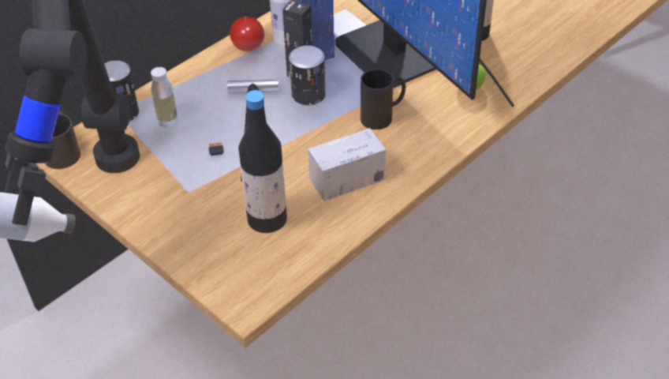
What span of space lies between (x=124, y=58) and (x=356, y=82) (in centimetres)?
66.6

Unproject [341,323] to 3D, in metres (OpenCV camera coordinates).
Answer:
(0.018, 0.368, 2.523)

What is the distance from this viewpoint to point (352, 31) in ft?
7.03

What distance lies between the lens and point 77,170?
1845mm

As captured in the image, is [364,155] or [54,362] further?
[54,362]

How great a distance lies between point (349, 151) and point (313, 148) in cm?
7.0

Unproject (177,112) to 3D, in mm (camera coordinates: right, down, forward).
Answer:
(-335, -165, 1965)

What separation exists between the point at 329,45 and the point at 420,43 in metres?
0.23

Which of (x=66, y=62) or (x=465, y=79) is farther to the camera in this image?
(x=465, y=79)

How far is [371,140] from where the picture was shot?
1772 mm

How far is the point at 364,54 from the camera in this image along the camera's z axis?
2080 millimetres

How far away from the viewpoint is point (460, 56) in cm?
183.0

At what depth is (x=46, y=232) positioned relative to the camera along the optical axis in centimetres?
140.2

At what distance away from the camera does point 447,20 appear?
5.964 feet

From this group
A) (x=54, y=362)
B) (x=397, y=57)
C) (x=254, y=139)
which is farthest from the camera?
(x=54, y=362)

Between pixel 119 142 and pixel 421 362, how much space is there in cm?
105.7

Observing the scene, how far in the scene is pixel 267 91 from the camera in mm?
1997
